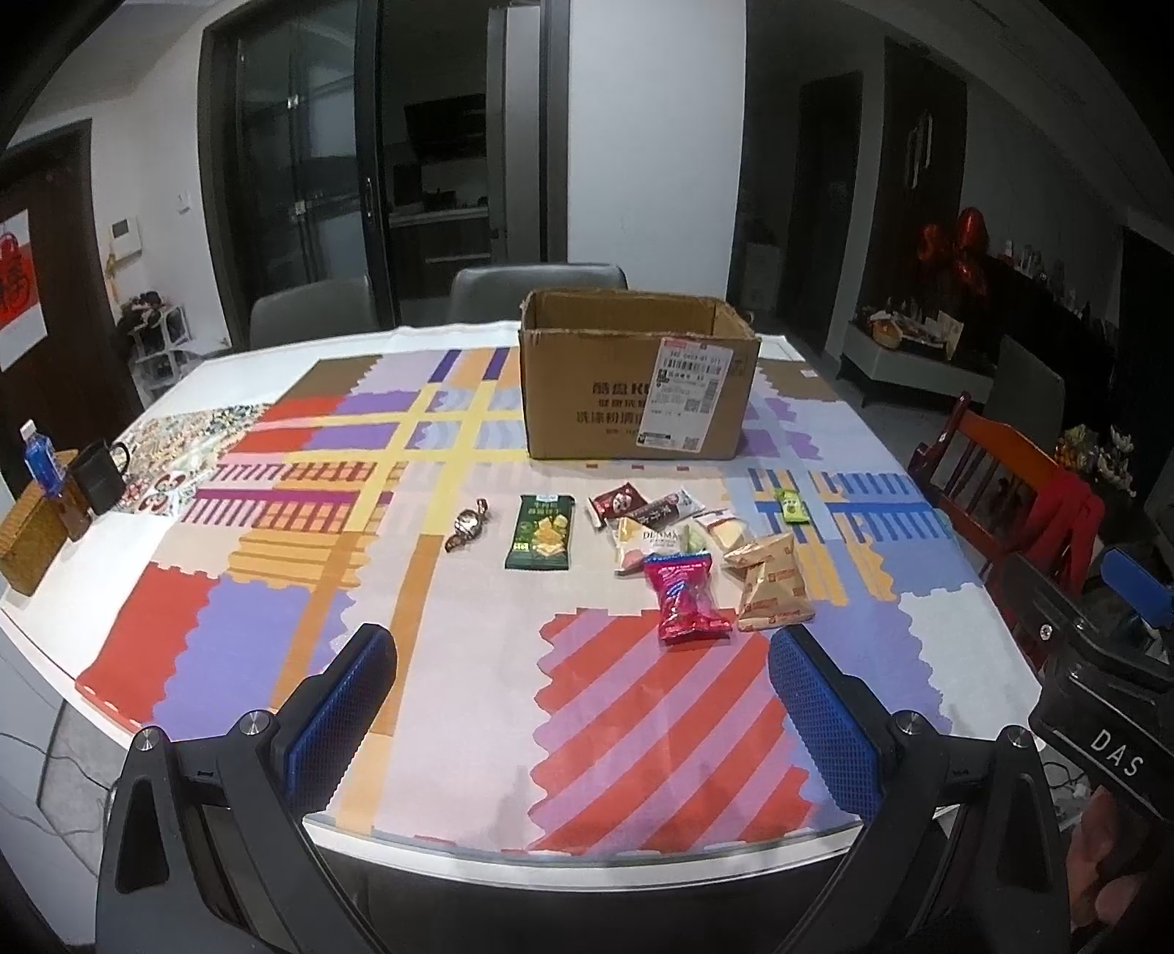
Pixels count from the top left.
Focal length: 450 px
Q: the wrapped candy vs the red packet located at (687, 596), which is further away
A: wrapped candy
Q: I need the actual distance from the open cardboard box located at (635, 393) to the patterned cloth located at (294, 588), not the on-screen one. Measure in centimetres. Leave out the unit.
A: 38
Q: I'm curious how wide the green packet located at (540, 533) is. Measure in centimetres. Leave out the unit.
A: 5
Q: Which is more close to camera, the small green bar or the tan packet located at (775, 584)?
A: tan packet
